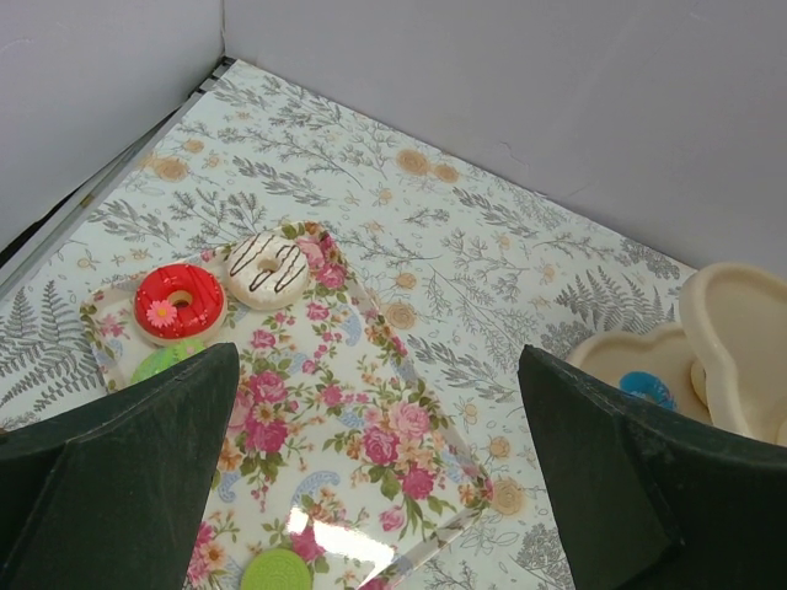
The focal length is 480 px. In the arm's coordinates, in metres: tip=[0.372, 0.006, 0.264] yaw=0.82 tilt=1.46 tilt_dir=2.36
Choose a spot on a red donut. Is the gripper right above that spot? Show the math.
Red donut: at (181, 300)
Where the gripper would land: (287, 501)
Offset right in the picture ≈ -0.100 m
Offset up in the picture ≈ 0.132 m
Picture right, in the arm's axes = (cos(yaw), sin(yaw)) = (cos(0.82), sin(0.82)) = (0.682, 0.731)
Picture up, in the arm's axes = (-sin(yaw), cos(yaw)) = (-0.731, 0.682)
Move = offset right × picture right + offset up × picture up = -0.100 × (0.682, 0.731) + 0.132 × (-0.731, 0.682) = (-0.165, 0.017) m
Goal = tip + move = (0.372, 0.006) + (-0.165, 0.017) = (0.207, 0.023) m
Length of the move = √((-0.165)² + 0.017²) = 0.166 m
Lined up (within 0.02 m)? 0.166 ≥ 0.02, so no
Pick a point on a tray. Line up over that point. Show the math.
Tray: at (348, 472)
Where the gripper would land: (287, 501)
Offset right in the picture ≈ 0.043 m
Offset up in the picture ≈ 0.022 m
Picture right, in the arm's axes = (cos(yaw), sin(yaw)) = (cos(0.82), sin(0.82)) = (0.682, 0.731)
Picture up, in the arm's axes = (-sin(yaw), cos(yaw)) = (-0.731, 0.682)
Move = offset right × picture right + offset up × picture up = 0.043 × (0.682, 0.731) + 0.022 × (-0.731, 0.682) = (0.013, 0.046) m
Goal = tip + move = (0.372, 0.006) + (0.013, 0.046) = (0.385, 0.052) m
Length of the move = √(0.013² + 0.046²) = 0.048 m
Already lined up (within 0.02 m)? 0.048 ≥ 0.02, so no
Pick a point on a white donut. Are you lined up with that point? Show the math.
White donut: at (266, 264)
Where the gripper would land: (287, 501)
Offset right in the picture ≈ -0.043 m
Offset up in the picture ≈ 0.180 m
Picture right, in the arm's axes = (cos(yaw), sin(yaw)) = (cos(0.82), sin(0.82)) = (0.682, 0.731)
Picture up, in the arm's axes = (-sin(yaw), cos(yaw)) = (-0.731, 0.682)
Move = offset right × picture right + offset up × picture up = -0.043 × (0.682, 0.731) + 0.180 × (-0.731, 0.682) = (-0.161, 0.091) m
Goal = tip + move = (0.372, 0.006) + (-0.161, 0.091) = (0.211, 0.097) m
Length of the move = √((-0.161)² + 0.091²) = 0.185 m
Lined up (within 0.02 m)? 0.185 ≥ 0.02, so no
